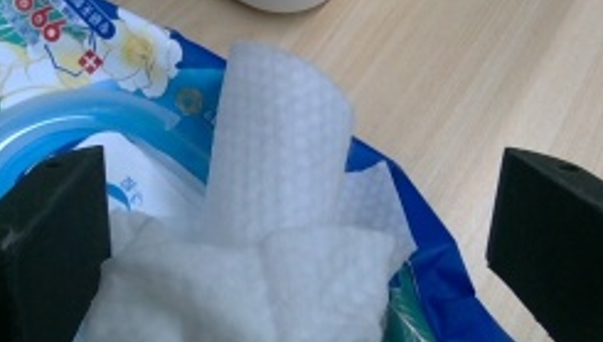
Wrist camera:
Prompt: What's the z-distance of the surface at (431, 249) from the camera? Report lengths in cm. Digits only.
Response: 14.6

Prompt: Of the surface at (372, 116) and the surface at (97, 139), which has the smaller depth?
Response: surface at (97, 139)

Prompt: Which object has the greater depth, the surface at (318, 326) or the surface at (424, 109)?
Response: surface at (424, 109)

